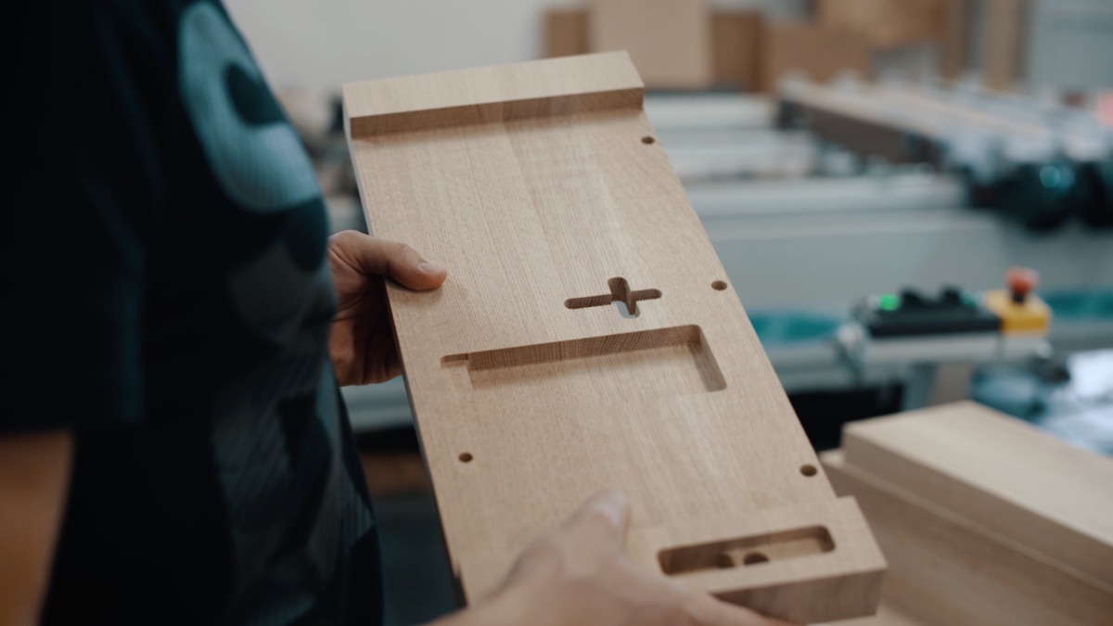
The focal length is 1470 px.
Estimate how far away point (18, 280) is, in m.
0.603
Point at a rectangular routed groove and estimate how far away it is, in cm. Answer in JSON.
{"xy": [607, 354], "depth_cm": 85.7}
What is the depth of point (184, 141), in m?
0.654
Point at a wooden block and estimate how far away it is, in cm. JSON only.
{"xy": [571, 355], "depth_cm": 85.1}
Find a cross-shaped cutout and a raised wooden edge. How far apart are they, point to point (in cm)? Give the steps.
Cross-shaped cutout: at (617, 298), depth ~ 88.1 cm
Raised wooden edge: at (492, 94), depth ~ 97.0 cm
Gap in the image plane ~ 15.6 cm
Depth gap = 97.0 - 88.1 = 8.9 cm
Straight-line distance = sqrt(gap in the image plane**2 + depth gap**2) = sqrt(15.6**2 + 8.9**2) = 18.0 cm
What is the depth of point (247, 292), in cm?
67.8
